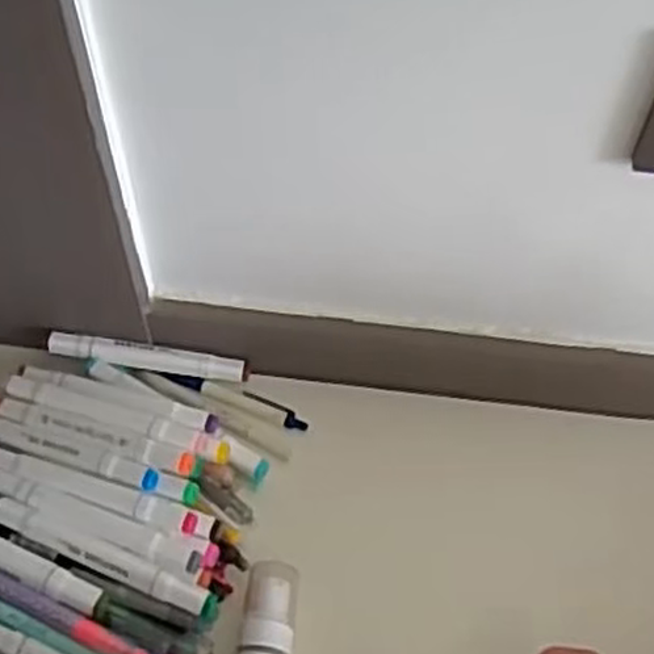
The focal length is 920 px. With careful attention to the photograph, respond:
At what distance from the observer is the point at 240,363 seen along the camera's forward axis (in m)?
0.658

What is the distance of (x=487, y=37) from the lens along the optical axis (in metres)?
0.827

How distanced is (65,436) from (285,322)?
173mm

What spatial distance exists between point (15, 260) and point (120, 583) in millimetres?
228

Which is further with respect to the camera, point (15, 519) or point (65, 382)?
point (65, 382)

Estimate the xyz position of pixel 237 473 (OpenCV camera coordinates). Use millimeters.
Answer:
(-60, 95, 614)

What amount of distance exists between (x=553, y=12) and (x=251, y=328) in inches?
16.42

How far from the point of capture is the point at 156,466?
22.86 inches

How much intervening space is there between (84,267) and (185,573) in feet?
0.686

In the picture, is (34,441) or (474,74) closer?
(34,441)

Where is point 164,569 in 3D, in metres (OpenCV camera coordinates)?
(-0.094, 0.138, 0.541)

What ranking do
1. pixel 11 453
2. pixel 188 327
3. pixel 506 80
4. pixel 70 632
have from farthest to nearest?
1. pixel 506 80
2. pixel 188 327
3. pixel 11 453
4. pixel 70 632

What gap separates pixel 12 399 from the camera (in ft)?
2.012

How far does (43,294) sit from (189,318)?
104 mm

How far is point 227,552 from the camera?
22.94 inches

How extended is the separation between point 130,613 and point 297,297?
242 mm

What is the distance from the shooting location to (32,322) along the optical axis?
66.2cm

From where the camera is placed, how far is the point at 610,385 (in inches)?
25.58

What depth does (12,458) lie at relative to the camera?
58.6cm

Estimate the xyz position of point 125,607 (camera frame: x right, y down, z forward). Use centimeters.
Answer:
(-11.6, 15.9, 53.8)

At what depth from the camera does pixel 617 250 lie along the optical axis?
0.656 m

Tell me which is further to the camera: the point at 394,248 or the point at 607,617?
the point at 394,248

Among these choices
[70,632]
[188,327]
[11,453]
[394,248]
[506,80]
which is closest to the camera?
[70,632]
